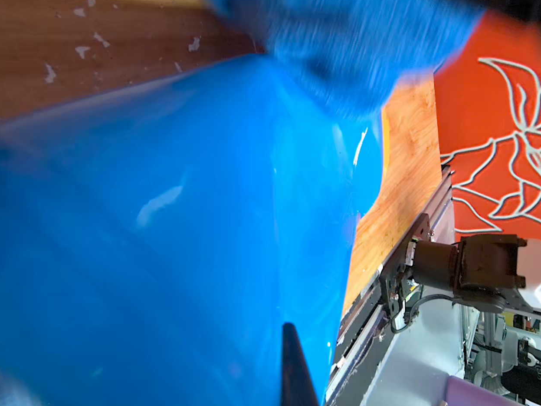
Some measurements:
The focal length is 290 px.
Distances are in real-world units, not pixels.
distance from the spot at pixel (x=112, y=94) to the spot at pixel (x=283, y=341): 0.13 meters.
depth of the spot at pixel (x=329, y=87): 0.16 meters.
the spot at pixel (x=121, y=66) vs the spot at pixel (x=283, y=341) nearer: The spot at pixel (x=283, y=341).
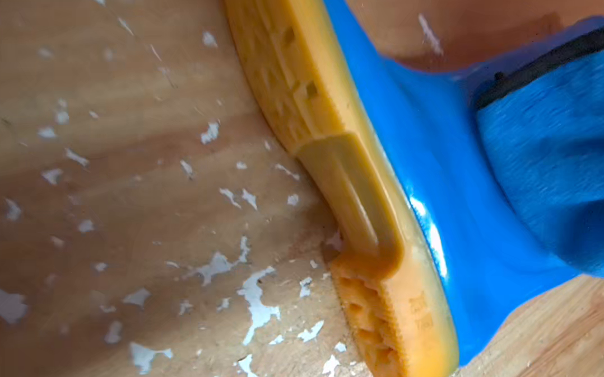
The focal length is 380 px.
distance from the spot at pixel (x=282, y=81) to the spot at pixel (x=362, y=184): 0.05 meters.
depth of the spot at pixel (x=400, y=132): 0.15 meters.
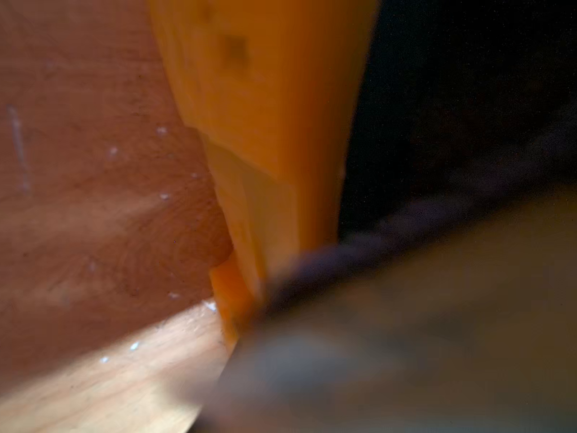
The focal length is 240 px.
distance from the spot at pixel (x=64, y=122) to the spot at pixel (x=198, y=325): 0.09 meters.
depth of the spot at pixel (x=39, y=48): 0.07 meters.
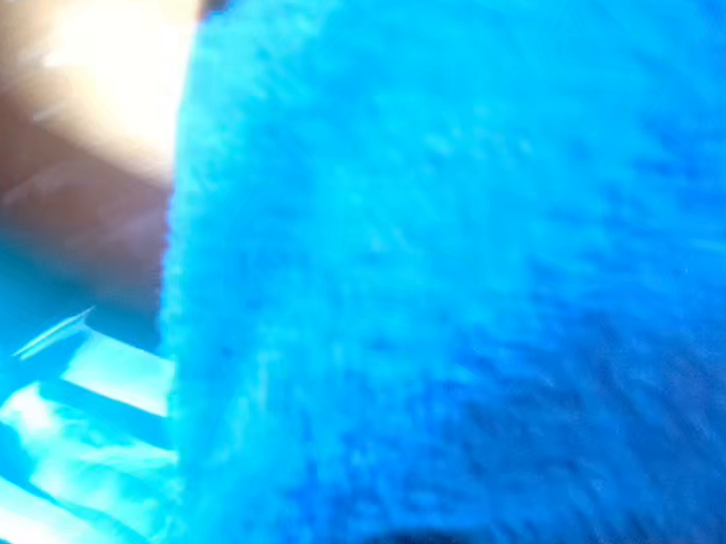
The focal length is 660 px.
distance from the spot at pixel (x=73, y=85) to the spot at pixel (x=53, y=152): 0.02 meters.
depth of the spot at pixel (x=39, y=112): 0.19 meters.
